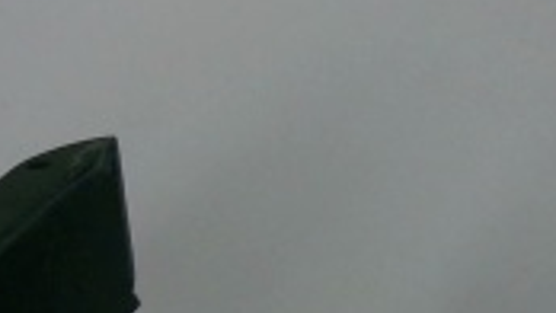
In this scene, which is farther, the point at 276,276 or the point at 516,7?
the point at 516,7

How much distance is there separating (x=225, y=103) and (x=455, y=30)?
8.4cm

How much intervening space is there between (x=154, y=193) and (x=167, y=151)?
16 millimetres

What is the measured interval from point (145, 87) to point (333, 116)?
0.231 feet

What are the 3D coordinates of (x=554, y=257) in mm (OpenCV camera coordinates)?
(77, 28, 185)

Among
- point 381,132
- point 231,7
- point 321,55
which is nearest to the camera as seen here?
point 381,132

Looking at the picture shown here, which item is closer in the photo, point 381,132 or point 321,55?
point 381,132

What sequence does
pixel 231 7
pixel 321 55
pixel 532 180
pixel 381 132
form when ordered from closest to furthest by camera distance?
pixel 532 180
pixel 381 132
pixel 321 55
pixel 231 7

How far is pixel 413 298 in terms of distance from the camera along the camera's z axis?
189 millimetres

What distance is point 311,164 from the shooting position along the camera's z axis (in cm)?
22.2

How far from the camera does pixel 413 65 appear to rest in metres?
0.234

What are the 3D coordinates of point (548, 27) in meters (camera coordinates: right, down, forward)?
(0.094, -0.045, 0.229)

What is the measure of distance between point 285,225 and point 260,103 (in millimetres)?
48

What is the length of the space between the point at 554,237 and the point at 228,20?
144 mm

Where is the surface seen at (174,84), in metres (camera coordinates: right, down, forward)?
(-0.035, -0.026, 0.253)

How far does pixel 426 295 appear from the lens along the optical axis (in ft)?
0.620

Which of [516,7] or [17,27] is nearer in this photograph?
[516,7]

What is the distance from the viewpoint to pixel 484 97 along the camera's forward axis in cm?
22.0

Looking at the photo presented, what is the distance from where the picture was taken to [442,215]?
0.659 feet

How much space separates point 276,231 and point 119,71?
93 millimetres

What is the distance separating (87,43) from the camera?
0.900 feet

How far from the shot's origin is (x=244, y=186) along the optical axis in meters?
0.222

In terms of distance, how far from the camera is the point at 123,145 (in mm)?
241
